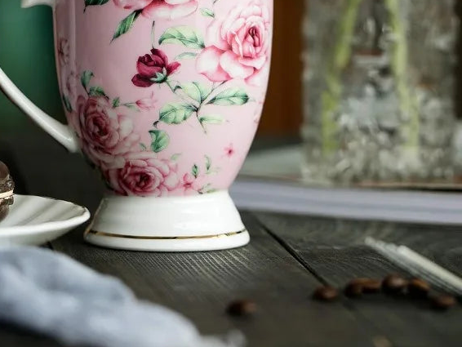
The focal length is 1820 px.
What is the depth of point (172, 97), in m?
0.646
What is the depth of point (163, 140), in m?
0.650
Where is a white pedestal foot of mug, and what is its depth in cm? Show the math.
Pixel: (167, 223)
Edges: (86, 229), (242, 224)
Span in pixels = √((242 − 86)² + (229 − 224)²) = 156 px
Actual span ≈ 5.7 cm
Depth = focal length × actual span ÷ span in pixels = 1820 × 5.7 ÷ 156 = 66.5 cm
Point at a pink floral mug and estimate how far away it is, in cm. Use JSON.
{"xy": [154, 68], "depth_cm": 64.4}
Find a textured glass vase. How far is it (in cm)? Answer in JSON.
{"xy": [380, 53], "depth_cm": 76.3}
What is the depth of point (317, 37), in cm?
77.9
